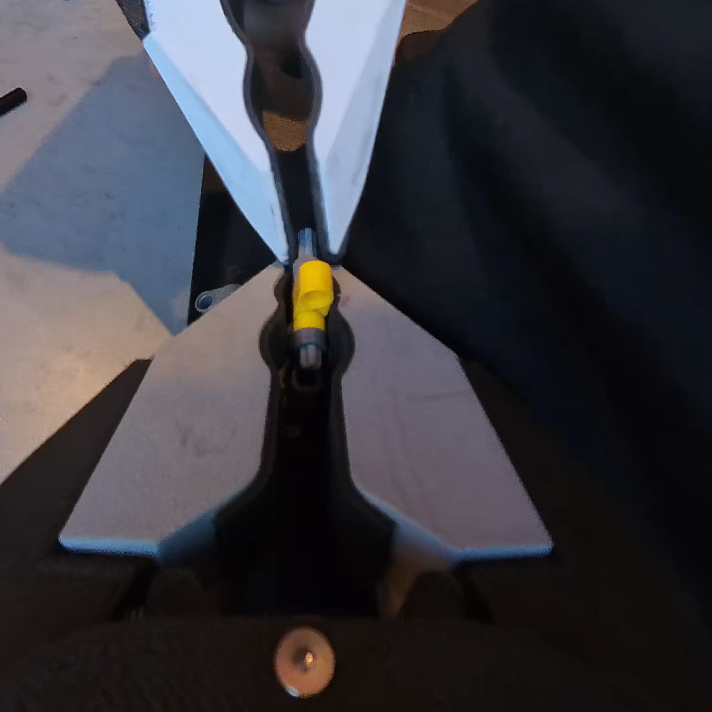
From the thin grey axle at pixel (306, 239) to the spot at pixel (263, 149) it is 2.4 centimeters.
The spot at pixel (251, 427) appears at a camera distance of 8.1 centimeters.
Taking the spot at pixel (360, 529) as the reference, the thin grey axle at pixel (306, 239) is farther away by 5.0 centimeters.
